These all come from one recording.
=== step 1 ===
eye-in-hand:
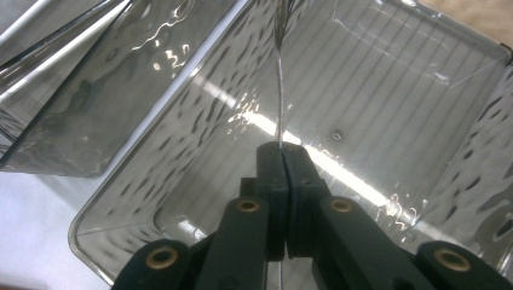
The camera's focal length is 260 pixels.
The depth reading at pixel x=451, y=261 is 5 centimeters.
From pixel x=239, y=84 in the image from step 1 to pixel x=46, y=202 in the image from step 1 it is 17 centimeters.
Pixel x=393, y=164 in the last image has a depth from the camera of 18 centimeters.
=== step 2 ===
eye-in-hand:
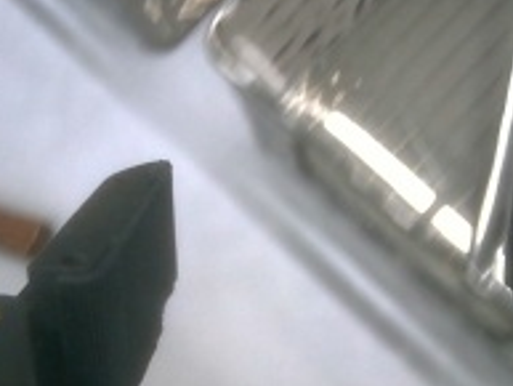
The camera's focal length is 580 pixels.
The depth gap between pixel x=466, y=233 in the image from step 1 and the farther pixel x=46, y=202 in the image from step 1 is 7 centimeters.
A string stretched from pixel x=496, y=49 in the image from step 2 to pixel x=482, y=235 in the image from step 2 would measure 8 centimeters.
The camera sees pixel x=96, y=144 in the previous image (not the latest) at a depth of 17 centimeters.
